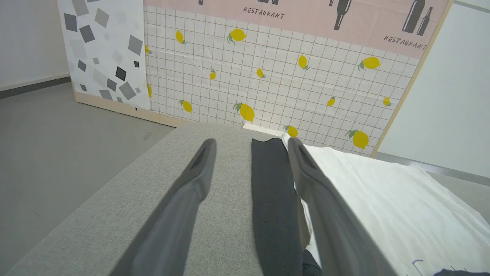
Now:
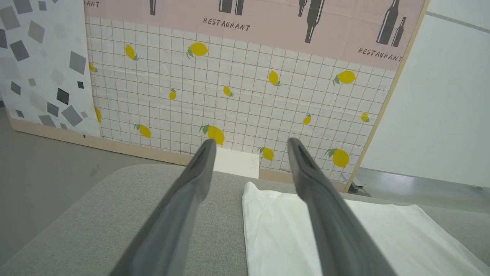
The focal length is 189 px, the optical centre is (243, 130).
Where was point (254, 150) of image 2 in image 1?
[280, 127]
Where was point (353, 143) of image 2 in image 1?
[373, 126]
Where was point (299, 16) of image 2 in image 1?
[330, 5]
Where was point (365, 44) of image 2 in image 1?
[390, 32]
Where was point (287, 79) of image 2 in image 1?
[315, 63]
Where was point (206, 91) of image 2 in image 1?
[241, 72]
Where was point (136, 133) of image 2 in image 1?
[179, 108]
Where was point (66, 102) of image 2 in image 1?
[123, 79]
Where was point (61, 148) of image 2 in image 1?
[117, 118]
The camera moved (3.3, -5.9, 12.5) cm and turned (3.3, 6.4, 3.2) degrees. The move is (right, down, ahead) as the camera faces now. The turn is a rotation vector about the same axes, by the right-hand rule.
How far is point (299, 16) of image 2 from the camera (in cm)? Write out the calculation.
In image 1: (330, 5)
Lens distortion: small
Without the rotation = (330, 5) rotated by (-3.3, -6.4, -3.2) degrees = (297, 21)
Shift in y = 21 − 16 = 5 px, too small to triangulate
Estimated depth ≈ 67.5 cm
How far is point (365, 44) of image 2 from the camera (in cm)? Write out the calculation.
In image 1: (390, 32)
Lens distortion: too large to triangulate
Estimated depth ≈ 69.2 cm
